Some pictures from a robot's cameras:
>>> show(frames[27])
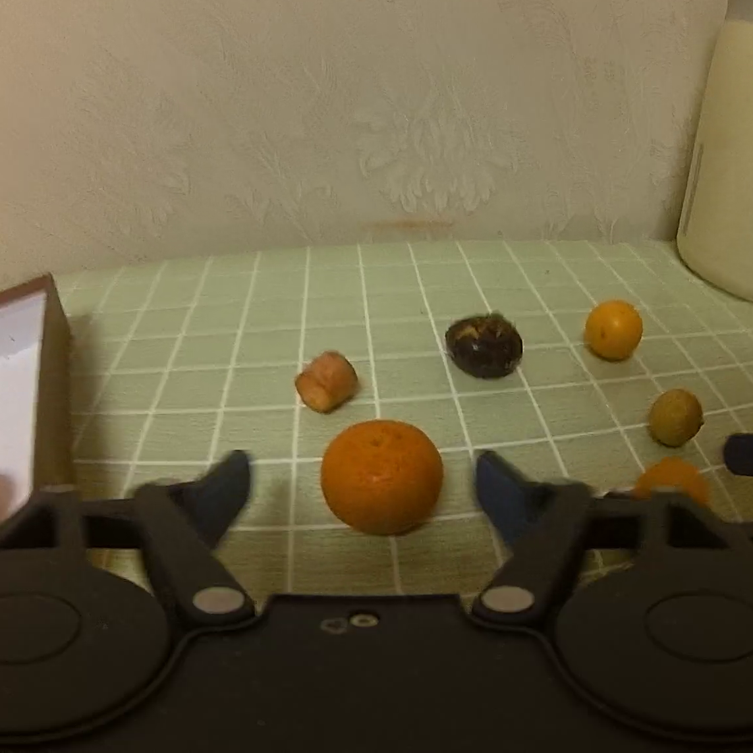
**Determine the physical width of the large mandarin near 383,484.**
0.043 m.

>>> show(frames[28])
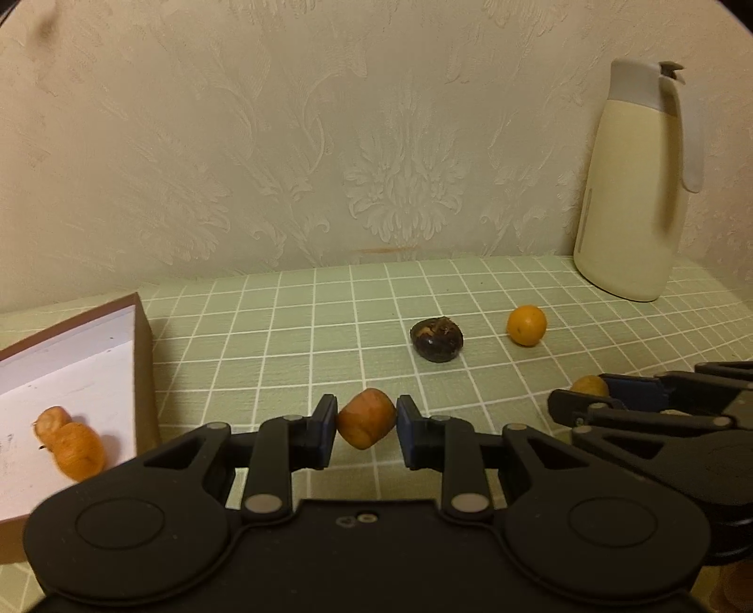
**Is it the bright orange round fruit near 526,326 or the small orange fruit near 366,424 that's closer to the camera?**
The small orange fruit.

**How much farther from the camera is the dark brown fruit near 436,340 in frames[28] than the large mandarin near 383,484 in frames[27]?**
0.091 m.

